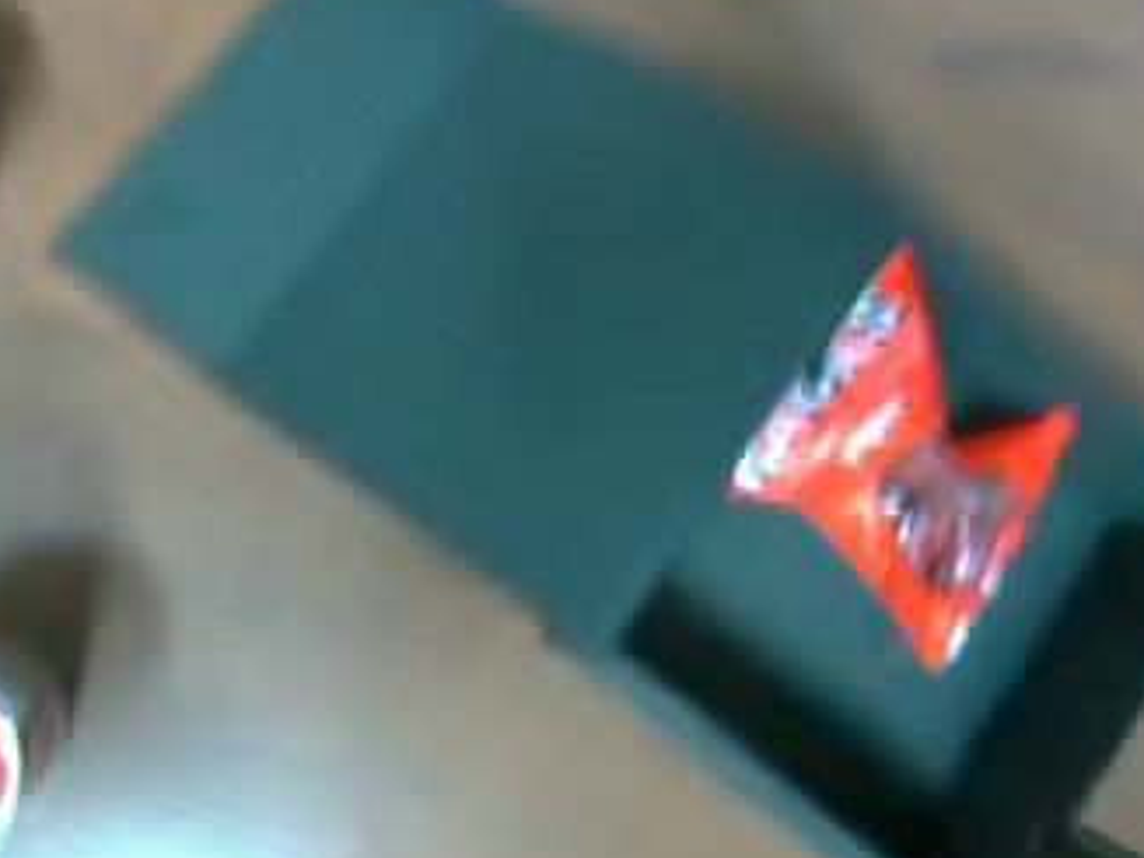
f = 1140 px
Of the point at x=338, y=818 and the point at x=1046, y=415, the point at x=1046, y=415 is higher.
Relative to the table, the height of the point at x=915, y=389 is 2.3 inches.
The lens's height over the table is 17.6 inches.
